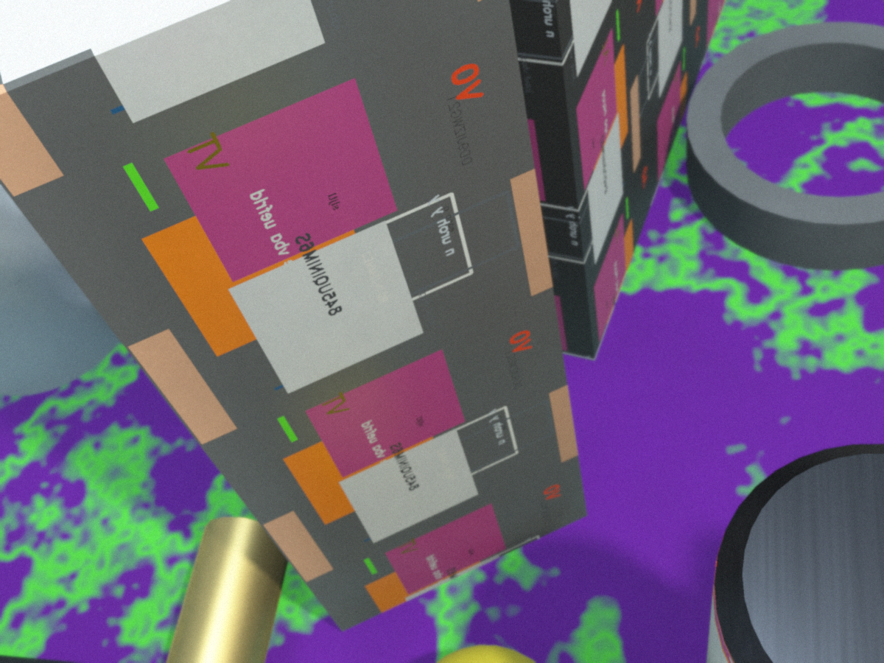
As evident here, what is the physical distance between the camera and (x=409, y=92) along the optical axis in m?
0.165

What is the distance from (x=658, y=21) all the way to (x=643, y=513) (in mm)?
155

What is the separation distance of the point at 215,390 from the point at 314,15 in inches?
3.22

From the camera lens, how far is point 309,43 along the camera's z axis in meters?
0.151

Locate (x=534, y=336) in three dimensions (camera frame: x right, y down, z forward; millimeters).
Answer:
(21, 1, 230)

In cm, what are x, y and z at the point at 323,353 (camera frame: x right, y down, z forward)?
(-2.4, 0.5, 20.5)

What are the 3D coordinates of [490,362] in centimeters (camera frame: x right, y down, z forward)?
(1.1, 0.7, 23.0)

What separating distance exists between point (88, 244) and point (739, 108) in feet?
0.953

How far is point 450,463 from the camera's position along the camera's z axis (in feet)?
0.841

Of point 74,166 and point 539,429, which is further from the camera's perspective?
point 539,429

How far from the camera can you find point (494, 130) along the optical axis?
17.9 centimetres

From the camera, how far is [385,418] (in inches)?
9.07

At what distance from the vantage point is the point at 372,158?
0.566ft

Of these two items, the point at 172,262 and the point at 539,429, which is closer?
the point at 172,262

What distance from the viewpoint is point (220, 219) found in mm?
169

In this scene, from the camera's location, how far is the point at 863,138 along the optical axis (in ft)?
1.238

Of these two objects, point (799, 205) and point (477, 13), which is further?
point (799, 205)

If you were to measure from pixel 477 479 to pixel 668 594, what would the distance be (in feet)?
0.233

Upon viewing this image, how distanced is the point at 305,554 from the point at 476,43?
14.8cm

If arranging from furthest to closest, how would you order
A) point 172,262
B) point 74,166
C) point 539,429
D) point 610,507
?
point 610,507 > point 539,429 > point 172,262 > point 74,166

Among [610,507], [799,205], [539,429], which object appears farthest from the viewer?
[799,205]

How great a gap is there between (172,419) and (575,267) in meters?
0.154

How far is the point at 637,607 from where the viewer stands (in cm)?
29.2
